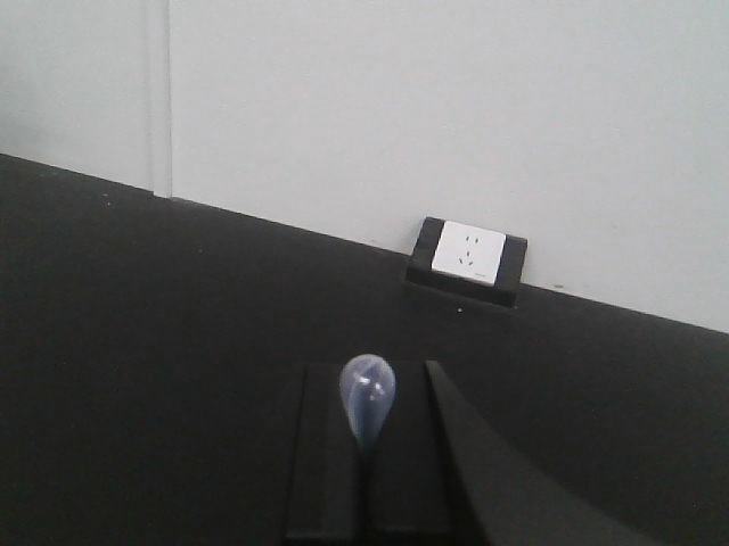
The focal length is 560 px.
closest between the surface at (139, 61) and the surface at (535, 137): surface at (535, 137)
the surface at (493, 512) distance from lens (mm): 70
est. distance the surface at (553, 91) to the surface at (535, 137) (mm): 58
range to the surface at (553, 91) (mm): 694
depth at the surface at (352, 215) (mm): 832
